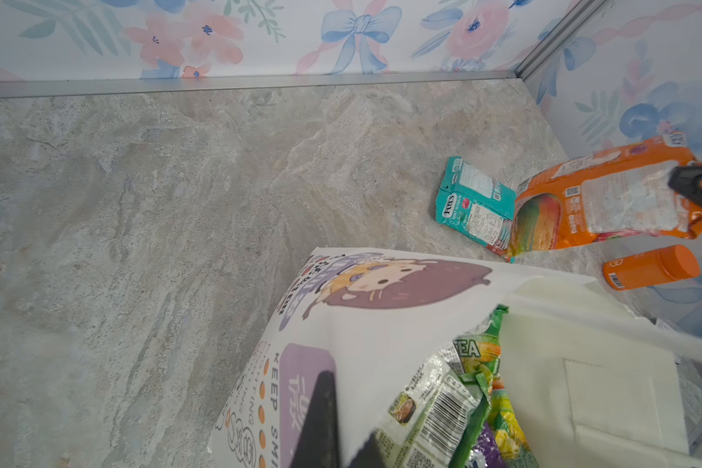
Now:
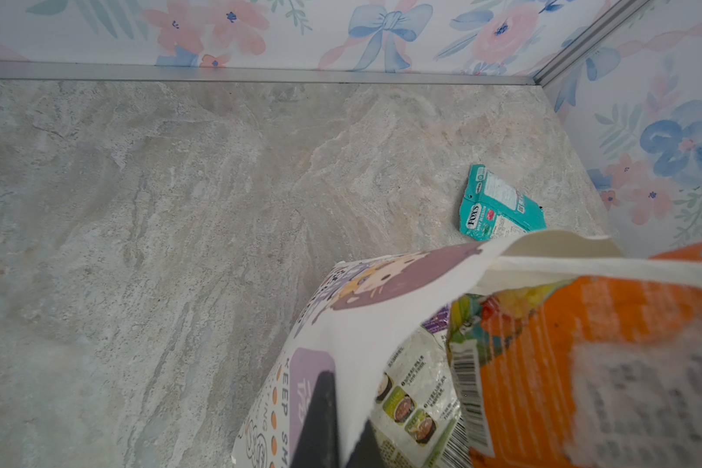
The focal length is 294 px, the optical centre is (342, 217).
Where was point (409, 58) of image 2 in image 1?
[384, 59]
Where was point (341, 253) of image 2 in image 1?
[318, 244]
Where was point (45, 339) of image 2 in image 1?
[38, 328]
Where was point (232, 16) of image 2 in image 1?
[207, 29]
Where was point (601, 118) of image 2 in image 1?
[581, 106]
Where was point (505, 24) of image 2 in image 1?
[476, 21]
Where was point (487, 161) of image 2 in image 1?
[465, 152]
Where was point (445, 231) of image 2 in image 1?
[422, 221]
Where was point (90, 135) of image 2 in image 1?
[79, 145]
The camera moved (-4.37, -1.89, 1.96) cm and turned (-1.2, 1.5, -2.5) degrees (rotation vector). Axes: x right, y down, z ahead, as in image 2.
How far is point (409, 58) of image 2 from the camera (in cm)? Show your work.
Match in image 1: (384, 59)
Lens distortion: small, but non-square pixels can throw off triangulation
Depth by eye ≈ 54.9 cm
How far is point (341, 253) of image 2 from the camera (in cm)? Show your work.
Match in image 1: (318, 244)
Lens distortion: small
Corrected for the turn = (318, 244) rotated by (1.2, -1.5, 2.5) degrees = (309, 237)
Disparity in x = 309 - 341 = -32 px
Pixels from centre = 309 - 342 = -33 px
Depth = (focal length · move right - pixels from centre · move ahead) / disparity = (294 · (-4.37) - (-33) · 1.96) / (-32) = (-1284.78 - (-64.68)) / (-32) = -1220.1 / (-32) = 38.1 cm
